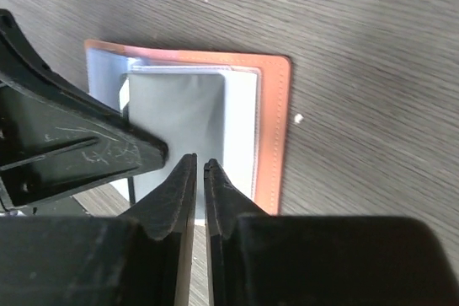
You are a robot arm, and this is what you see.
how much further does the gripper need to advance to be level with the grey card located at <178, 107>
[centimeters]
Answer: 3.4 cm
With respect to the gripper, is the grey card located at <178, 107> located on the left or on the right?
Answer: left
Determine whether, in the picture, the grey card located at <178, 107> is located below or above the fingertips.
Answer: above
